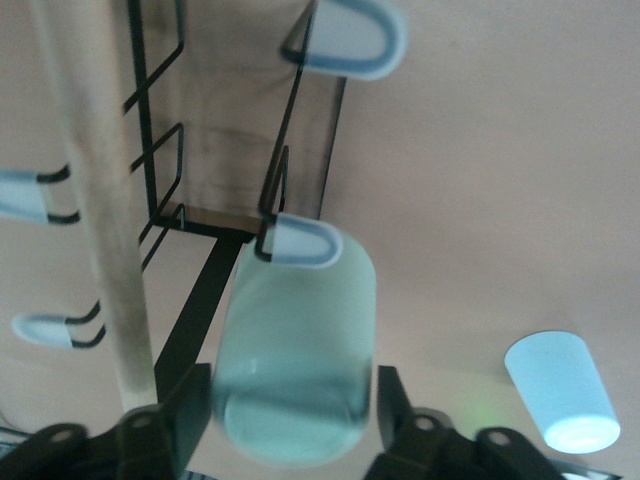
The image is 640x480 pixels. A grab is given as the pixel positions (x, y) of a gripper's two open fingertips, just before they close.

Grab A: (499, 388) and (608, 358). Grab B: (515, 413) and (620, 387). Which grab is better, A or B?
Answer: B

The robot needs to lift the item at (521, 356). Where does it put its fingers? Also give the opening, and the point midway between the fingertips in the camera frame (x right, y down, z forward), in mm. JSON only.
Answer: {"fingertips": [[516, 413], [619, 387]], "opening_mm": 84, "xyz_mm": [211, 138, 332]}

